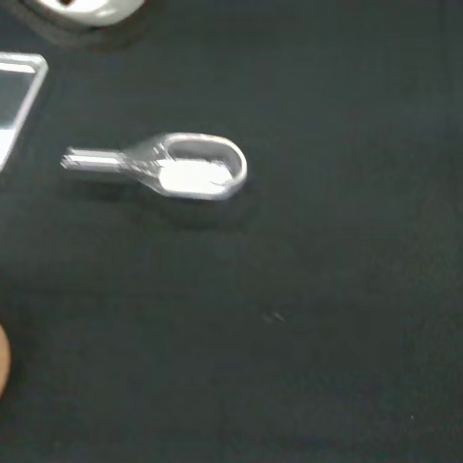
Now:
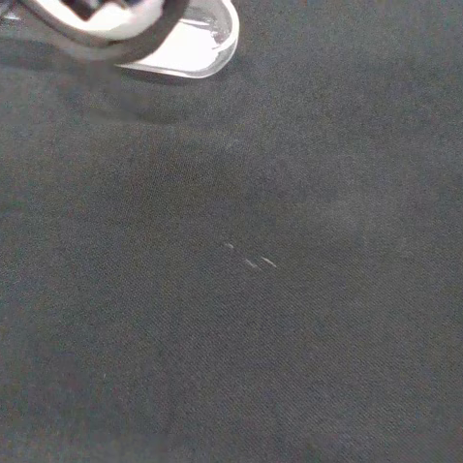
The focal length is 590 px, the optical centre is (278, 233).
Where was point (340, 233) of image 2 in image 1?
[323, 295]
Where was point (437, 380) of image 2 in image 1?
[391, 383]
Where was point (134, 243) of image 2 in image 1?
[190, 311]
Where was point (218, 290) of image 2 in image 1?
[247, 337]
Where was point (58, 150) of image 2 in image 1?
[134, 254]
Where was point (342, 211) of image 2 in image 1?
[323, 280]
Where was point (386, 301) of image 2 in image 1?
[356, 336]
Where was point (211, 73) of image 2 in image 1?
[229, 194]
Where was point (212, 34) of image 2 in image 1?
[228, 169]
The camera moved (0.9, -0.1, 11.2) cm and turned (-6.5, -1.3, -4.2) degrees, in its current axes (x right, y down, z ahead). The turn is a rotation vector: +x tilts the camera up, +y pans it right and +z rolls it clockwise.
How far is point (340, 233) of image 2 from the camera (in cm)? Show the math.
In image 1: (323, 295)
Lens distortion: small
Corrected for the turn = (323, 295) rotated by (6.5, 1.3, 4.2) degrees = (334, 232)
Parallax in x = 334 − 340 = -6 px, too small to triangulate
Estimated depth ≈ 20.4 cm
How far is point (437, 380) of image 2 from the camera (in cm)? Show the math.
In image 1: (391, 383)
Lens distortion: small
Corrected for the turn = (391, 383) rotated by (6.5, 1.3, 4.2) degrees = (394, 322)
Parallax in y = 322 − 380 = -58 px
Pixels from centre = 322 − 233 = 89 px
Depth = (focal length × move down − pixels from centre × move ahead) / parallax = (590 × (-0.1) − 89 × 11.2) / (-58) = (-59 − 996.8) / (-58) = -1055.8 / (-58) = 18.2 cm
